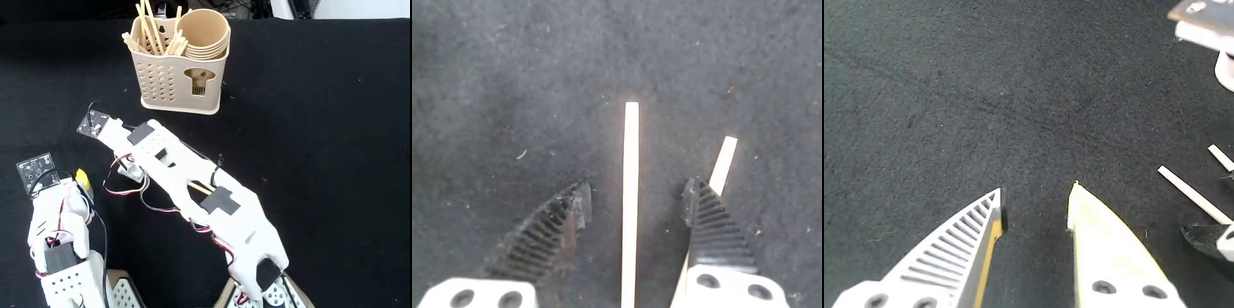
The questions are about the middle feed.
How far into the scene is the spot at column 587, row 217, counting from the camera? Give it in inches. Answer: 4.4
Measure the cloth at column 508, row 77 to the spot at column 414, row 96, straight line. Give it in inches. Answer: 1.2
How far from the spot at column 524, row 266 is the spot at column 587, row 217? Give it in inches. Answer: 1.3
